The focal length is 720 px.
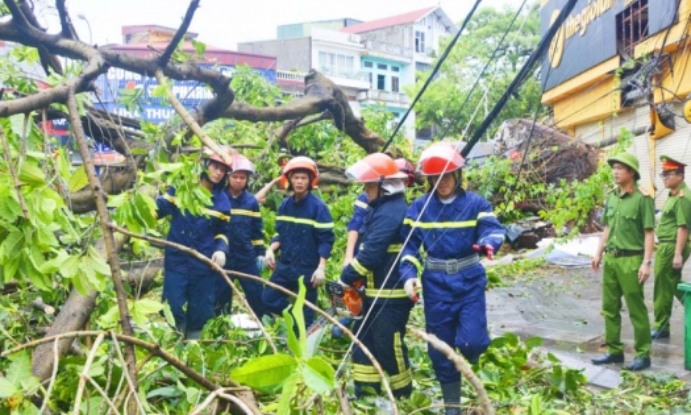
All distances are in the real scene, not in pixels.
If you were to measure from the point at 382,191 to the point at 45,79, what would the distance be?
7.87 ft

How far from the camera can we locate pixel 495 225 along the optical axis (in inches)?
176

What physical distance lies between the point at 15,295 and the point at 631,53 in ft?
42.9

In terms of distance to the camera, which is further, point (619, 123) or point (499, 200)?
point (619, 123)

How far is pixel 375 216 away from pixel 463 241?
739 millimetres

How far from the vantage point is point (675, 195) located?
680 centimetres

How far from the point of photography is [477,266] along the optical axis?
452 cm

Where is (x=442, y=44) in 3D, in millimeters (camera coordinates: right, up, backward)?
(4408, 7384, -32658)

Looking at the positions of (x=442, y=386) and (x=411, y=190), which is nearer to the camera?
(x=442, y=386)

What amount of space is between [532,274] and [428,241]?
6.79 m

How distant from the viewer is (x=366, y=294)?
501 cm

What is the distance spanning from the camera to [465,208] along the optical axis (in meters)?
4.60

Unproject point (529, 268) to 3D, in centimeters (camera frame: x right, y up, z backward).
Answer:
(292, -96, -1142)

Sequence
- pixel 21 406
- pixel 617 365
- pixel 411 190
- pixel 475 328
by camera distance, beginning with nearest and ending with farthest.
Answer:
pixel 21 406
pixel 475 328
pixel 617 365
pixel 411 190

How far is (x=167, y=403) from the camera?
144 inches

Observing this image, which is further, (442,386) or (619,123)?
(619,123)

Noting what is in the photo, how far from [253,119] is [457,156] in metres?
1.99

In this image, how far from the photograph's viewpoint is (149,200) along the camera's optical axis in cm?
248

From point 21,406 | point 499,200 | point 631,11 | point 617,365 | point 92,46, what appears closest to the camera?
point 21,406

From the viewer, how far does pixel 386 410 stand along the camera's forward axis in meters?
4.47

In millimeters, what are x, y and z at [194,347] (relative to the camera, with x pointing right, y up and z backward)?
(-801, -739, -3850)

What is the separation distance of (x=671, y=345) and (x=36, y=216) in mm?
5869

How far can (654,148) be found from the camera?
1541 centimetres
